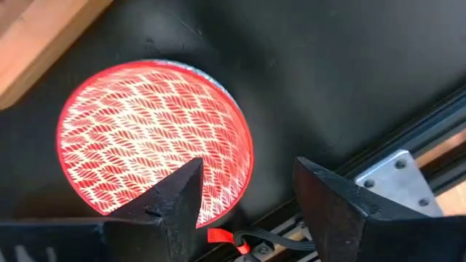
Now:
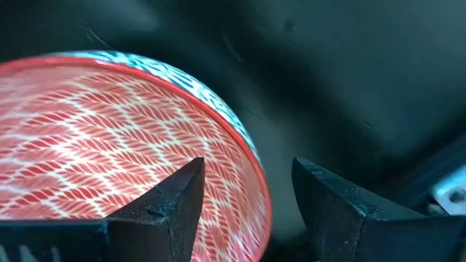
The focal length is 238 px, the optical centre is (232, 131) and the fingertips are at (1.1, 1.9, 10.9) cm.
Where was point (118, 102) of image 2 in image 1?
[160, 92]
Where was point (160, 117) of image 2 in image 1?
[185, 106]
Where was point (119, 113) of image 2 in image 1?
[159, 100]
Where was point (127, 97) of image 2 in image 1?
[168, 89]
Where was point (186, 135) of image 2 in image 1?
[200, 121]
